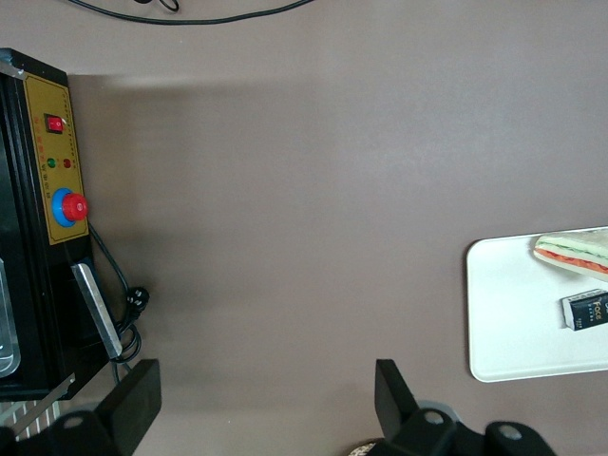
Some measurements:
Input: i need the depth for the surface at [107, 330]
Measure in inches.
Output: Estimated at 20.7 inches.
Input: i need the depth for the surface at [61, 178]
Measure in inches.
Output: Estimated at 19.7 inches.
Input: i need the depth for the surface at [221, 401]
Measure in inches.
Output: Estimated at 25.1 inches.
